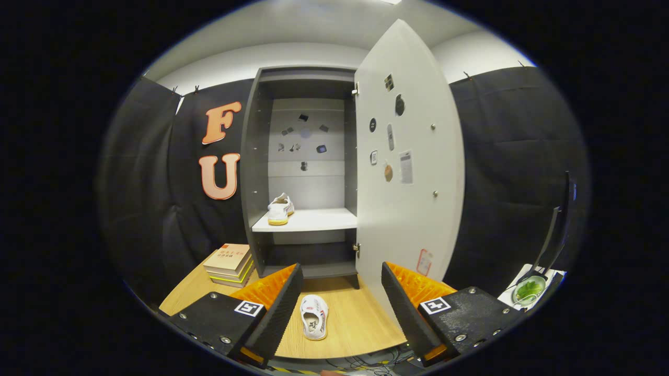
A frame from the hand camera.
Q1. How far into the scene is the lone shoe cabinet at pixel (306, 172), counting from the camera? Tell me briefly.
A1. 72.6 cm from the camera.

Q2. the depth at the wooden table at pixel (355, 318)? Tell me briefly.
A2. Depth: 38.7 cm.

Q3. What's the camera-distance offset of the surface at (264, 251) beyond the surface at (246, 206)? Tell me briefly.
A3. Something like 10.6 cm.

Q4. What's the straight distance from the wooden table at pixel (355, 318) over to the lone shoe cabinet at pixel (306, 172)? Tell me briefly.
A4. Just about 67.0 cm.

